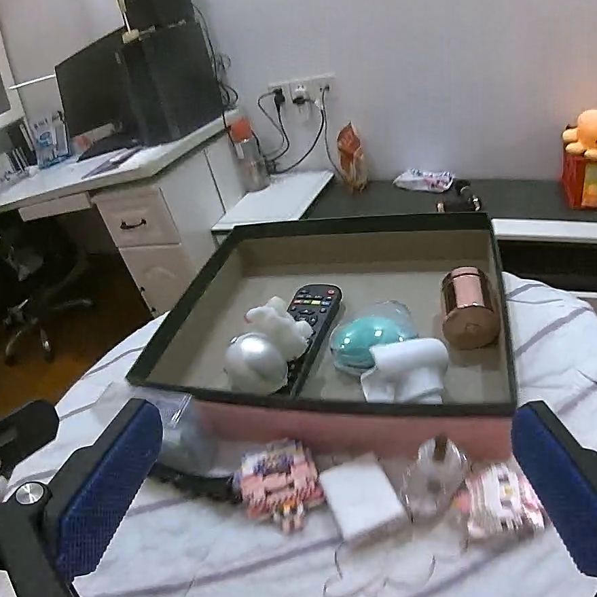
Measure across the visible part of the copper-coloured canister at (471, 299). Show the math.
Physical span ≈ 6.7 cm
Edge pixels: (471, 267), (471, 350)
Apparent span = 350 − 267 = 83 px
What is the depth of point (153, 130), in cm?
118.3
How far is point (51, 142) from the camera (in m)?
1.75
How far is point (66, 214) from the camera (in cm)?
211.5
